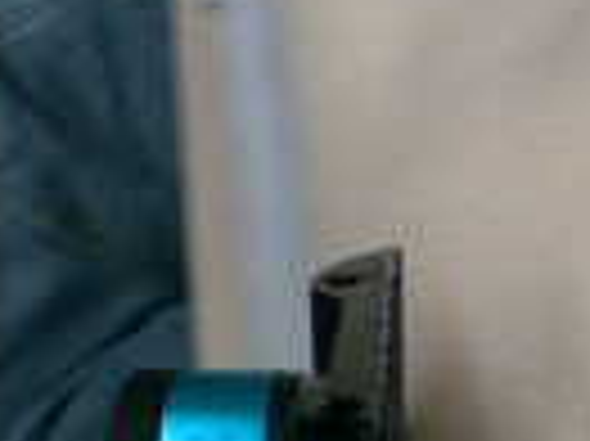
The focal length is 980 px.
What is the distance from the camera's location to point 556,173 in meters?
0.180

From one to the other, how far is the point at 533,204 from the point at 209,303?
0.206 ft

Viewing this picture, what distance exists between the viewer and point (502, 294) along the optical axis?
0.169m

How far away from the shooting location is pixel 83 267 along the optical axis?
0.983ft

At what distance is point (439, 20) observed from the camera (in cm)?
21.0

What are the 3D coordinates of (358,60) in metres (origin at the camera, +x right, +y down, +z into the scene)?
(0.014, -0.033, 0.208)

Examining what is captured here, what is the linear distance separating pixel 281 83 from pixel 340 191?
0.033 meters

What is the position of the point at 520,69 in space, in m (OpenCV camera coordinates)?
(0.046, -0.030, 0.197)

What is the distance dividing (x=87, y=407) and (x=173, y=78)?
0.125 m

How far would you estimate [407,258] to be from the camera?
17.7 centimetres

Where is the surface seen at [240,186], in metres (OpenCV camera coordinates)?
(-0.010, -0.006, 0.196)

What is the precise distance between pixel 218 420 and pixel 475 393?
0.088 meters

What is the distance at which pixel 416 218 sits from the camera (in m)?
0.182

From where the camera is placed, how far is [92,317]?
29.6 cm

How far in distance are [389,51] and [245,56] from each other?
0.103ft

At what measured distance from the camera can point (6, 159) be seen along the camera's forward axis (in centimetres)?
29.1

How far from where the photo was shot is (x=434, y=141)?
19.0 centimetres

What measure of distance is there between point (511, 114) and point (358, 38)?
4.0 cm
